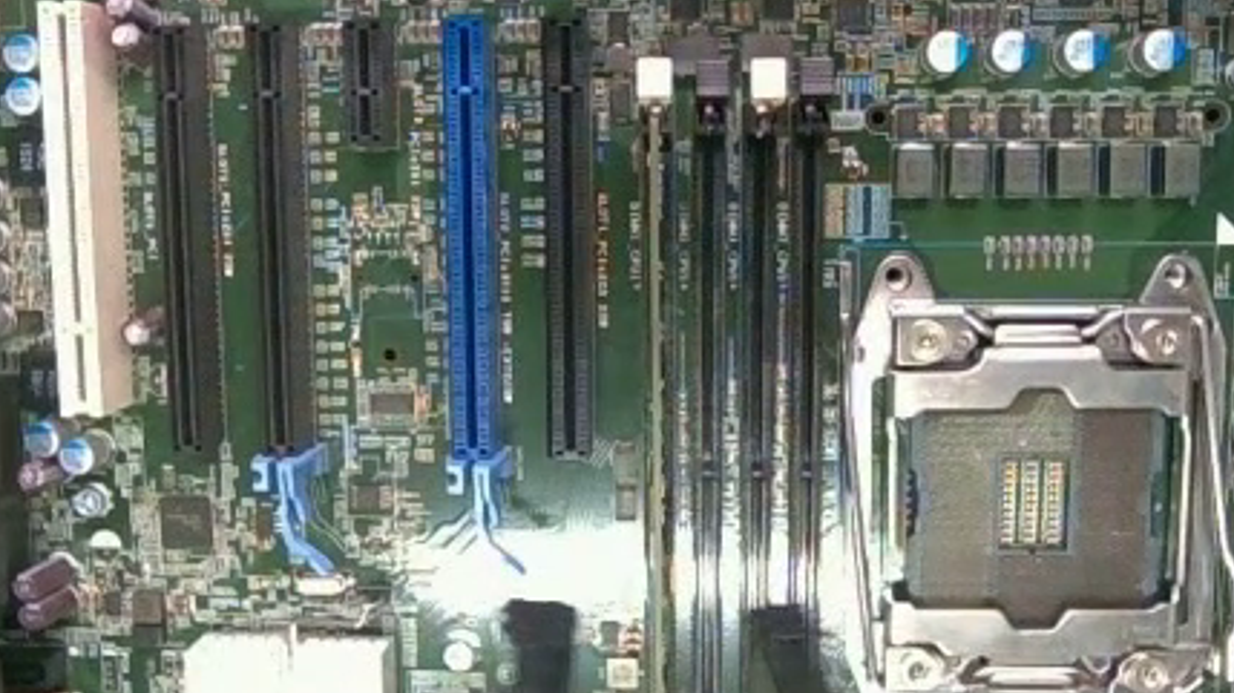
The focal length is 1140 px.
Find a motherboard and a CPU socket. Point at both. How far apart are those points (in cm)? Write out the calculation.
Motherboard: pixel (651, 214), depth: about 22.0 cm
CPU socket: pixel (1034, 444), depth: about 23.3 cm
Difference in the image plane: about 9.2 cm
Depth difference = 23.3 - 22.0 = 1.3 cm
Distance = sqrt(difference in the image plane^2 + depth difference^2) = sqrt(9.2^2 + 1.3^2) = 9.3 cm
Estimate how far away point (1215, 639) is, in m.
0.235
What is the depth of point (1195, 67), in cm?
22.6
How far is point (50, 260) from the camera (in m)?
0.232
